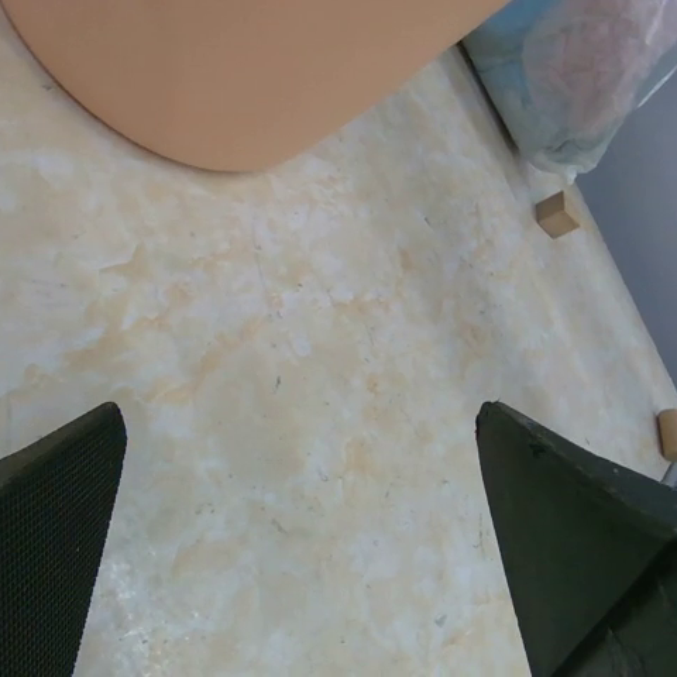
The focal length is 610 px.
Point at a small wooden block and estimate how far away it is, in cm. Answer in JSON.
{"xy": [674, 422], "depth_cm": 63.1}
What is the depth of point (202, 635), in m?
0.239
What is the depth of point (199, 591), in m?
0.244
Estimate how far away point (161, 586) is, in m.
0.235
